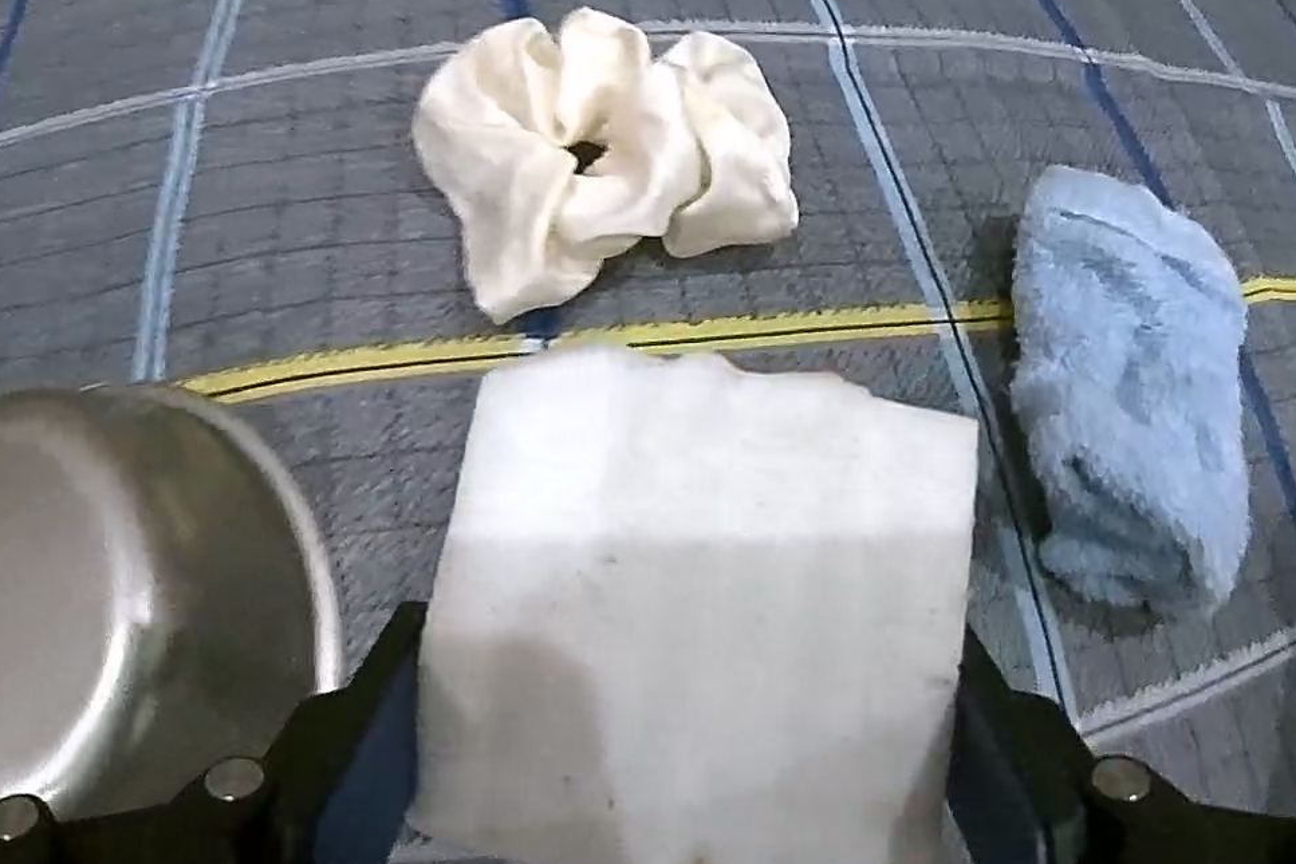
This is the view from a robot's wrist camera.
Query: If this photo were rotated a quarter turn anticlockwise, which part would the steel bowl at x=105, y=604 end up in, top or bottom?
Result: bottom
Query: Should a person facing the camera turn left to look at the steel bowl at x=105, y=604?
Result: no
